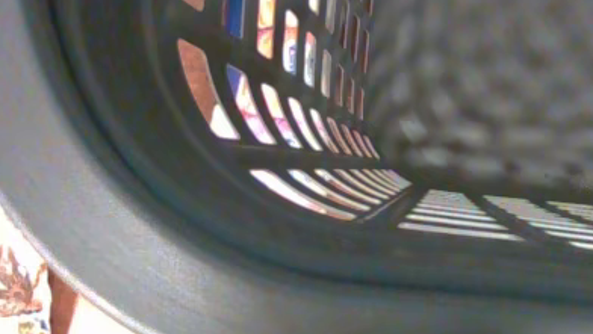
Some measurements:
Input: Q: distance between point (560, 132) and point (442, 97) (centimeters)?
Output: around 7.6 centimeters
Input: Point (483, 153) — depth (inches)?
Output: around 11.7 inches
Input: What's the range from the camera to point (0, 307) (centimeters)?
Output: around 37.4 centimeters
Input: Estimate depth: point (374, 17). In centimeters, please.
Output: around 31.9 centimeters
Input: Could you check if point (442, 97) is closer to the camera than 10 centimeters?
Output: no
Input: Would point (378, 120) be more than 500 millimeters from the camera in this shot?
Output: no
